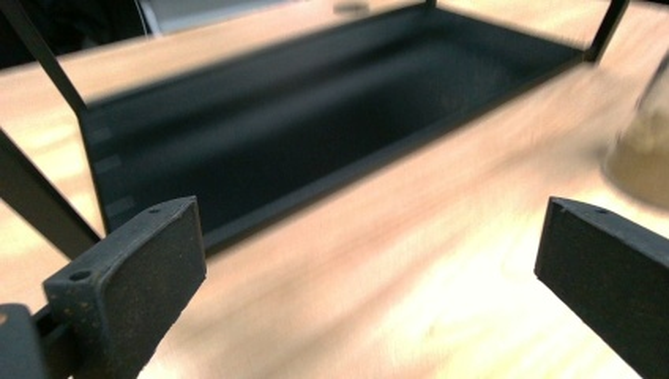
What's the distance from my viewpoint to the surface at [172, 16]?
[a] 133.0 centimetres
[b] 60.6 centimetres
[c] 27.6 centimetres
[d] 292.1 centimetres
a
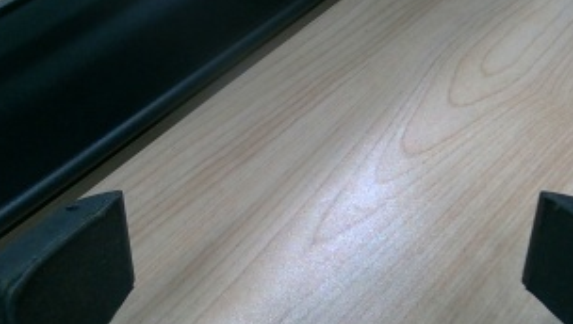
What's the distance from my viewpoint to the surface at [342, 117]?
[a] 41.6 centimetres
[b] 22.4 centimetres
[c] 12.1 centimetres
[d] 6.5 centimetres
b
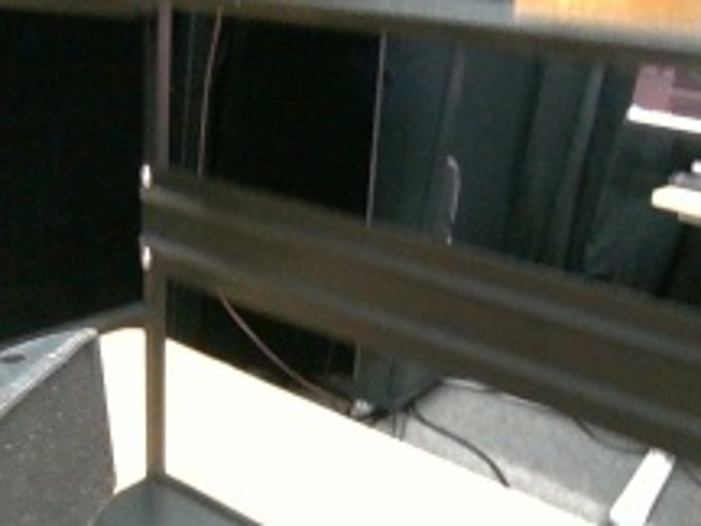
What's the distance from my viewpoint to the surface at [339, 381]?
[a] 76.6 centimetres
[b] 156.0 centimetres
b
